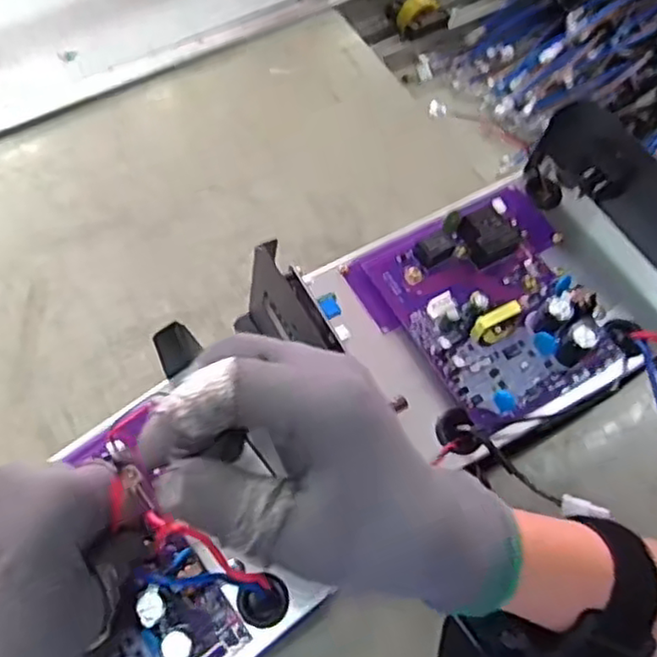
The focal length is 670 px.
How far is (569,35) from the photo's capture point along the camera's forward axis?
792 millimetres

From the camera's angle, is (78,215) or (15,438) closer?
(15,438)

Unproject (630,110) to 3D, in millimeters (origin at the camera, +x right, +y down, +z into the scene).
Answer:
(331, -241, 773)

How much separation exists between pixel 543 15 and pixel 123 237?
21.93 inches

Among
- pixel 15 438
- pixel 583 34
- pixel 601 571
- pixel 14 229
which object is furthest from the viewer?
pixel 583 34

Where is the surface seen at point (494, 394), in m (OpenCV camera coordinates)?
(0.092, 0.036, 0.387)

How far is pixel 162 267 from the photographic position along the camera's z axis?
1.879ft

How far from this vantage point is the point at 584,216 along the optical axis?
1.528 ft

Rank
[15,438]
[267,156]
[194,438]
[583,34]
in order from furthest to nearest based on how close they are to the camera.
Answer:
[583,34] > [267,156] > [15,438] > [194,438]

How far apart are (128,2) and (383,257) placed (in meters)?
0.47

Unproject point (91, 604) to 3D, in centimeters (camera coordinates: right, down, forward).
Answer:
(-9.5, 11.0, 26.3)

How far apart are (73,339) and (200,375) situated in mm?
340

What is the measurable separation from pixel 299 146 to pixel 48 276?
260mm

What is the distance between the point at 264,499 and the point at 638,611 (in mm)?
167

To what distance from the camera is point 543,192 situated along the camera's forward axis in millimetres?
471

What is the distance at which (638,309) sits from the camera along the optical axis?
45.1 centimetres

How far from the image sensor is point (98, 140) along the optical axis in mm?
615

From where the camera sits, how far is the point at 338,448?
9.48 inches

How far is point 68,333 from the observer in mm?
538

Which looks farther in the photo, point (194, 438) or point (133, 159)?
point (133, 159)

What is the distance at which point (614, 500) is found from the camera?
52.0 centimetres

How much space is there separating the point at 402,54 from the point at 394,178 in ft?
0.81

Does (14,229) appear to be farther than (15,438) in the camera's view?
Yes
